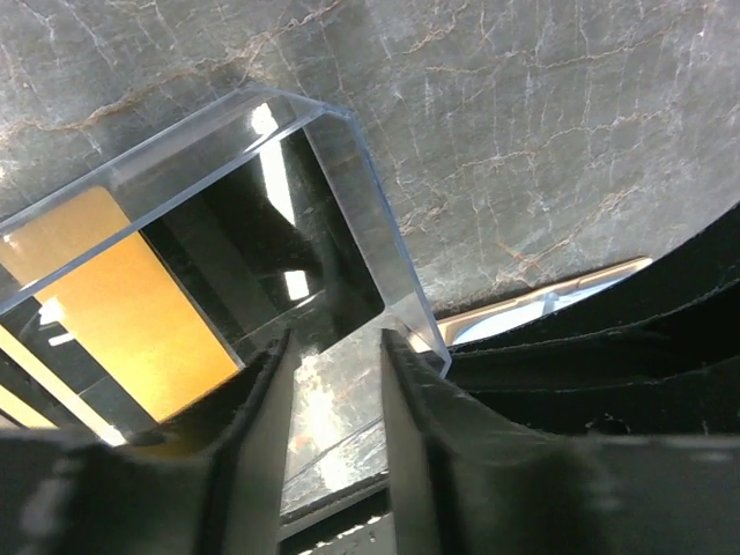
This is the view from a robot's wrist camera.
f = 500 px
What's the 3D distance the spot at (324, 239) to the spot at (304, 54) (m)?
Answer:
approx 0.067 m
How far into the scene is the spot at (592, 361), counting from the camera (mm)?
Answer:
It's roughly 130 mm from the lens.
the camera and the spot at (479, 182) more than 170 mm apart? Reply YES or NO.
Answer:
YES
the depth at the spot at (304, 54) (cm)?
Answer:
Depth: 16.0 cm.
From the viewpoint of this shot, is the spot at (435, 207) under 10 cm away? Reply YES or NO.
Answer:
NO
